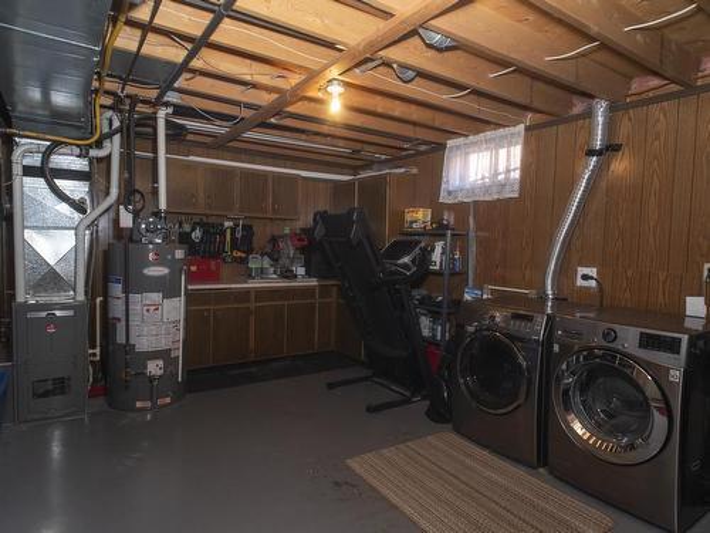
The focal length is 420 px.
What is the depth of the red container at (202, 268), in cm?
436.3
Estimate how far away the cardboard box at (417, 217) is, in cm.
419.5
